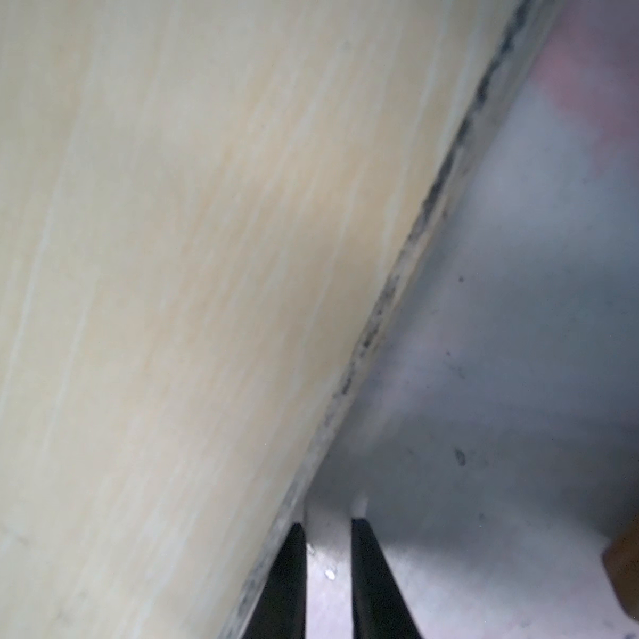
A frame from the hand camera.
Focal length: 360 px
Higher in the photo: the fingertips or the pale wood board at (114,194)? In the photo, the pale wood board at (114,194) appears higher than the fingertips.
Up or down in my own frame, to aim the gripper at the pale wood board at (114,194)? Move the gripper up.
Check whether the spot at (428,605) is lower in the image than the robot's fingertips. Yes.
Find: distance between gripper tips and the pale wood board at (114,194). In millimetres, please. About 91 mm straight-line.
